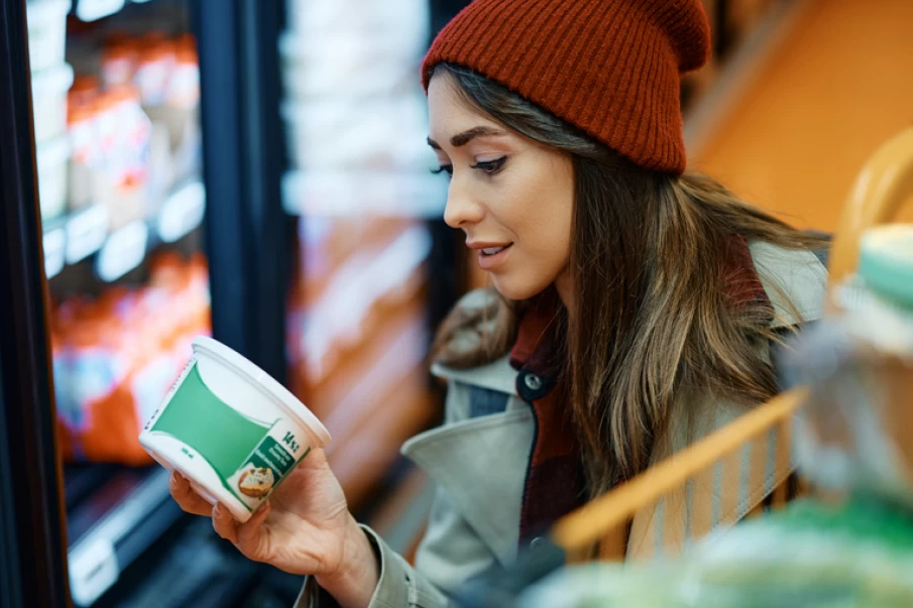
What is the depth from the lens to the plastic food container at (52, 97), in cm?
199.1
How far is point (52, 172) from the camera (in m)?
2.062
